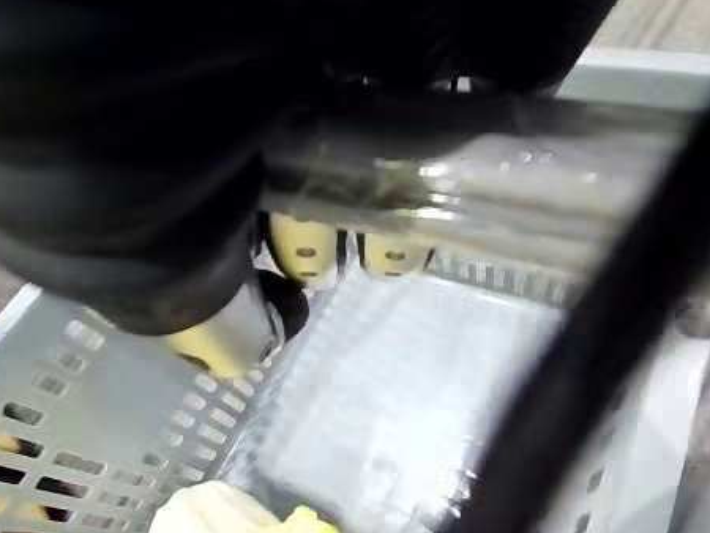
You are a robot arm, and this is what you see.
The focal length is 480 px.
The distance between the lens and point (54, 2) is 4.5 centimeters.
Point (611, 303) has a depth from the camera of 6.5 centimeters.
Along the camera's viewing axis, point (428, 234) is 7.1 centimeters out.
